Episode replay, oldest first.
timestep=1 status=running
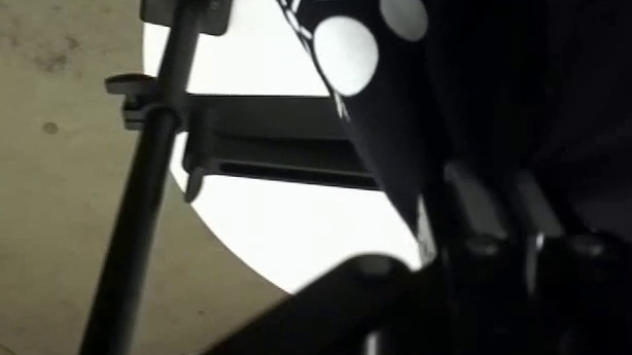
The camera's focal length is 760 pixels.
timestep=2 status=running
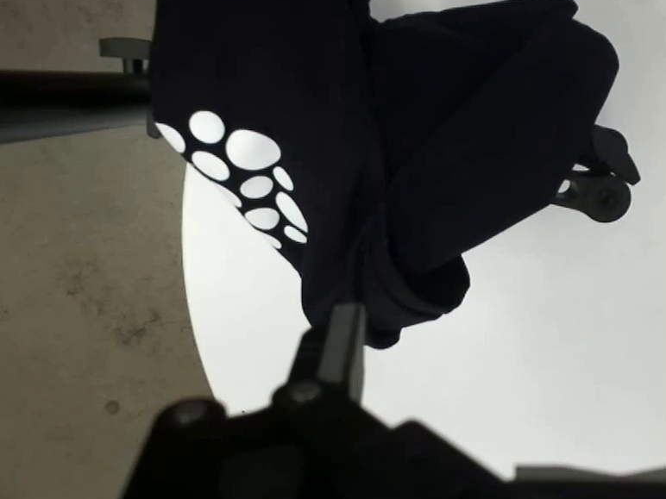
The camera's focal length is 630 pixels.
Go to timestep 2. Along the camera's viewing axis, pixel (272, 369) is 63.1 cm out.
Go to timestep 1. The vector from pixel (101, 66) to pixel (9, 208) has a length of 56.1 cm.
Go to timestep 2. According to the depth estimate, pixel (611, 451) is 62.1 cm from the camera.
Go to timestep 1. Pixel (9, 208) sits 201.8 cm from the camera.
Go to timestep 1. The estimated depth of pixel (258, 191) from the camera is 94.4 cm.
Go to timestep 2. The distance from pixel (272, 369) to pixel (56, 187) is 99.9 cm.
